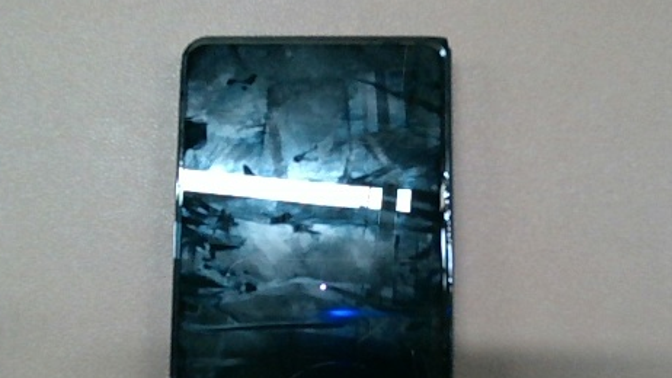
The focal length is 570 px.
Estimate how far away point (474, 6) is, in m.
0.159
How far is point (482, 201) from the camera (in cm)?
15.6
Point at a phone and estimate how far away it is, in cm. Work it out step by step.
Position in the image: (313, 279)
Endpoints: (173, 307), (450, 307)
Span in pixels = 450 - 173 = 277 px
True span ~ 6.8 cm
Distance from the camera = focal length * true span / span in pixels = 570 * 6.8 / 277 = 14.0 cm
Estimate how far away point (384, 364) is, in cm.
13.8
